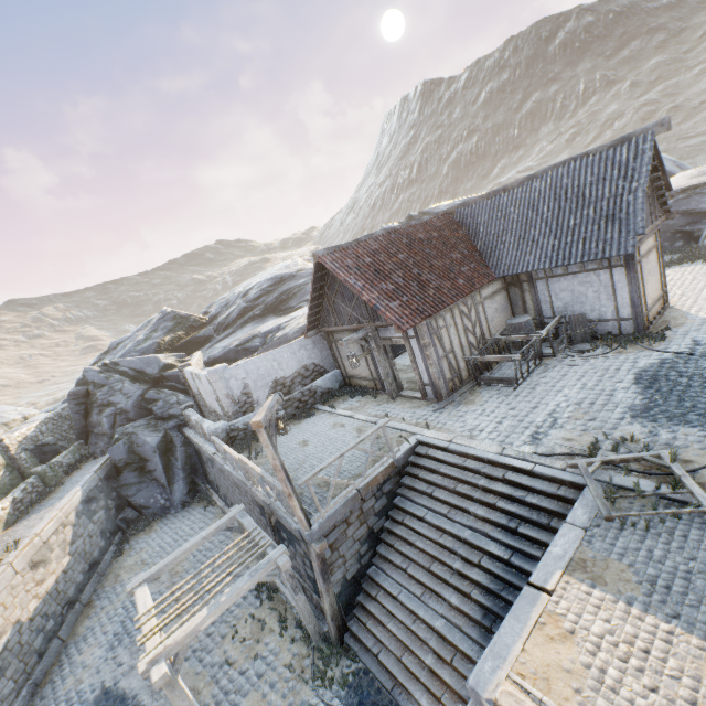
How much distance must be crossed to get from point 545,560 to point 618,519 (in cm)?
144

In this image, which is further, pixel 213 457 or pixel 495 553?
pixel 213 457

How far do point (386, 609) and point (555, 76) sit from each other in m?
108

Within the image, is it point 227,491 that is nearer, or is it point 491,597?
point 491,597

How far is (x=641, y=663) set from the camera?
4172 mm

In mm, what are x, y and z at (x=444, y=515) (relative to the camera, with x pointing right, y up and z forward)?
(2220, -3968, 8609)

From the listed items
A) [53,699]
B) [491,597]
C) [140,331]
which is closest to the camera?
[491,597]

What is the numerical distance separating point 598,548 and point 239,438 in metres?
12.1

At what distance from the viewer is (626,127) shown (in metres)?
55.2

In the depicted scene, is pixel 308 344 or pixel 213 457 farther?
pixel 308 344

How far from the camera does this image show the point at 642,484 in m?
6.30

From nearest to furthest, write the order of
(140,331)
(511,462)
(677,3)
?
1. (511,462)
2. (140,331)
3. (677,3)

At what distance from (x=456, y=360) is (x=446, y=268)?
11.6ft

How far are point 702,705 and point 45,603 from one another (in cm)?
1733

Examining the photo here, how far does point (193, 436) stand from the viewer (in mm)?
17516

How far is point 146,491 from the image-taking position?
18094mm

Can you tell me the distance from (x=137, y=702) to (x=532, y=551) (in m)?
10.8

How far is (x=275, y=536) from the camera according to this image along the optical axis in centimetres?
1066

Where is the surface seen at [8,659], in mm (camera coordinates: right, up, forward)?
(-10162, -9024, 10406)

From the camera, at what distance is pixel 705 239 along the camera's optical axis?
679 inches

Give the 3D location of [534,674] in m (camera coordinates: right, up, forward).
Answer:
(2.27, -4.02, 4.41)

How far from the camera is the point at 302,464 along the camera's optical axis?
11.2 m

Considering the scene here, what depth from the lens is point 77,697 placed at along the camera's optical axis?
9.98 m
